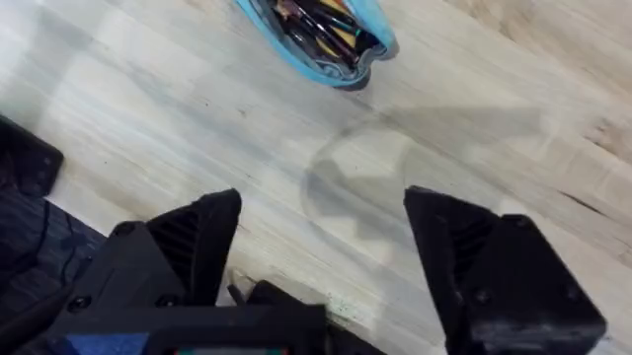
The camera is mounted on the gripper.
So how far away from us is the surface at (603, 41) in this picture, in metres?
0.36
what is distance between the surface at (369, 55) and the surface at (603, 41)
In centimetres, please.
23
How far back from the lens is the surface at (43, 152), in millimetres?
454
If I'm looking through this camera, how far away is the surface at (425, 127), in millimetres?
397
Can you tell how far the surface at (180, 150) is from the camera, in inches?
17
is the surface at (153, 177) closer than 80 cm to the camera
Yes
